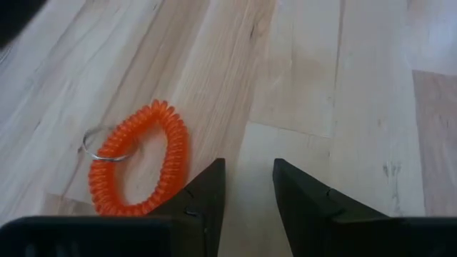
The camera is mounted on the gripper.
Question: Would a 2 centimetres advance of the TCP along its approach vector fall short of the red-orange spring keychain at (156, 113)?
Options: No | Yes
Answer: No

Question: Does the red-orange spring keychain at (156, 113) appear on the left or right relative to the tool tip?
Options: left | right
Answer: left

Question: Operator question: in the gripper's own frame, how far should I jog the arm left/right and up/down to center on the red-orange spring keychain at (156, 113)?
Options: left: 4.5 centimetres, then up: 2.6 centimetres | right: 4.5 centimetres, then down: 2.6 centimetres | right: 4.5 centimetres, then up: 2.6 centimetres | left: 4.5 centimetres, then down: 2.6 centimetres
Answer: left: 4.5 centimetres, then up: 2.6 centimetres

